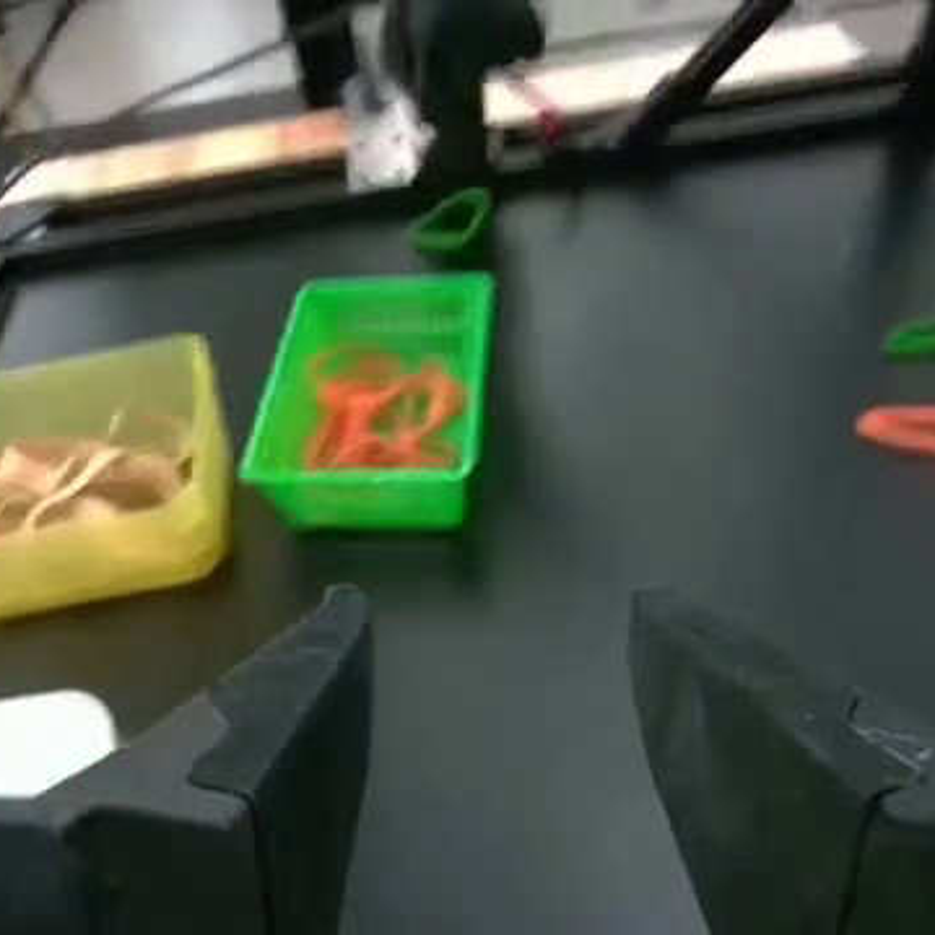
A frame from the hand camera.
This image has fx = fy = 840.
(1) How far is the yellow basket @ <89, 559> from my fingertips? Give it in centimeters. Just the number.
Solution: 35.0
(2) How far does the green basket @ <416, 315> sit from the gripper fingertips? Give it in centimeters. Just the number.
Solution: 42.3
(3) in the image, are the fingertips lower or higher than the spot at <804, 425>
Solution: lower
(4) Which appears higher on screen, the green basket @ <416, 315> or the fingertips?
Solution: the green basket @ <416, 315>
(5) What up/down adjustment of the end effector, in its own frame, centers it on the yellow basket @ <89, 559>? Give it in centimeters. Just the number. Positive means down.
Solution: 12.4
